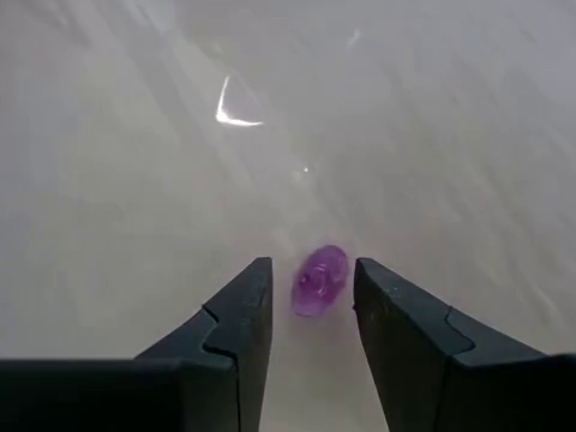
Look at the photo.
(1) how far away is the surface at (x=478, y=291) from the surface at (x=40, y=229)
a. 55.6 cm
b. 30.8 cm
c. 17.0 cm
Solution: c. 17.0 cm
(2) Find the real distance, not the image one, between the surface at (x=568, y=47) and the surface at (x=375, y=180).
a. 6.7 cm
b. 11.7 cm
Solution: a. 6.7 cm
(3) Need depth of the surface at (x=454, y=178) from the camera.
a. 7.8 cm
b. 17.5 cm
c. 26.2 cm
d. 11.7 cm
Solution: d. 11.7 cm
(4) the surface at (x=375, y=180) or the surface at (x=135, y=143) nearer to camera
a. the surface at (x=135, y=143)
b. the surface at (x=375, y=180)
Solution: b. the surface at (x=375, y=180)
